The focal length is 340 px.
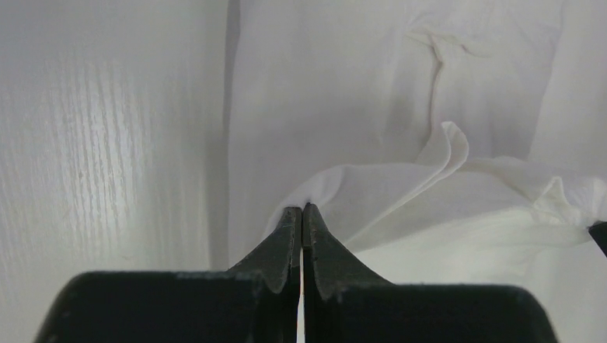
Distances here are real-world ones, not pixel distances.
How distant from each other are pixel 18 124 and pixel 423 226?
228 millimetres

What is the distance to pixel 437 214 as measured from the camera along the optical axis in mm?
215

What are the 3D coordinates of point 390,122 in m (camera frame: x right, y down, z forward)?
(0.060, -0.033, 0.231)

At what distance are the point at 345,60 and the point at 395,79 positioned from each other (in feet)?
0.129

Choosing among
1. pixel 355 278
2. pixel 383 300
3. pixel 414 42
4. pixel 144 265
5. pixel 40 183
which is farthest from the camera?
pixel 414 42

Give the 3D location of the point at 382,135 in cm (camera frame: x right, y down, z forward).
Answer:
(5.4, -2.5, 23.1)

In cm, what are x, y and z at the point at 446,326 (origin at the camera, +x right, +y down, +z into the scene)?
(1.3, 1.5, 3.1)

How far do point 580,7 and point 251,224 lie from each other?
12.13 inches

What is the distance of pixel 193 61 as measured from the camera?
6.96 inches

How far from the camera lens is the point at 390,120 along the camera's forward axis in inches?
9.06

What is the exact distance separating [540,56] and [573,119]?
3.18 inches

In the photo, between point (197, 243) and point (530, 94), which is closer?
point (197, 243)

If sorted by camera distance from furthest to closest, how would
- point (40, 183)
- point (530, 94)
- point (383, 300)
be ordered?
1. point (530, 94)
2. point (40, 183)
3. point (383, 300)

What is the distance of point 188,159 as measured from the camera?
190 mm

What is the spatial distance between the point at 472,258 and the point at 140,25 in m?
0.286

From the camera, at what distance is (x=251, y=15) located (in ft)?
0.591

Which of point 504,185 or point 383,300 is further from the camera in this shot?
point 504,185

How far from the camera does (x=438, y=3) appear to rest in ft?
0.715

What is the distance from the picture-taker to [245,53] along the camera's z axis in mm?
185

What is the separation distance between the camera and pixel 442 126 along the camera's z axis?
0.238 metres

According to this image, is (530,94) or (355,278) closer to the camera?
(355,278)

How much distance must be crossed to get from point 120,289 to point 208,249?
18.5 cm

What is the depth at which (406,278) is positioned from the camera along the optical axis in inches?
10.43
